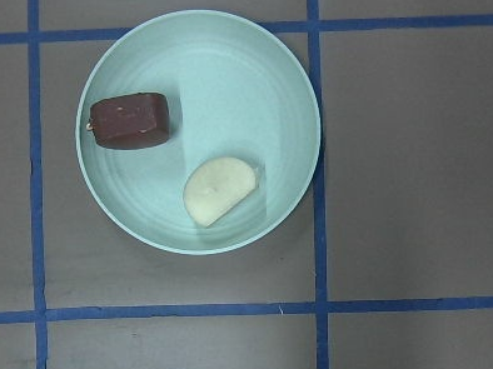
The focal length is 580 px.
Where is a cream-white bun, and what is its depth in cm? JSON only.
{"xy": [220, 192], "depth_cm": 49.3}
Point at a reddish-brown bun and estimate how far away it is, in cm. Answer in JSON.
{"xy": [130, 120], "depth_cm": 45.7}
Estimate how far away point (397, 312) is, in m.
0.494
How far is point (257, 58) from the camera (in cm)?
49.1
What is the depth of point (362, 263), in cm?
49.5
